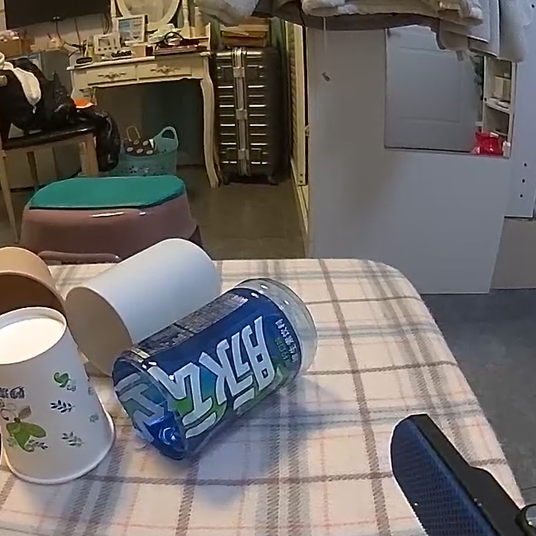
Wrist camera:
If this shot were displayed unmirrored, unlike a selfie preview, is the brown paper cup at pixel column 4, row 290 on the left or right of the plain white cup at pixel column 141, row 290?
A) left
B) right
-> A
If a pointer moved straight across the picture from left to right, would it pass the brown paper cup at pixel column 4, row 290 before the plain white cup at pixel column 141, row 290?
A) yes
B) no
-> A
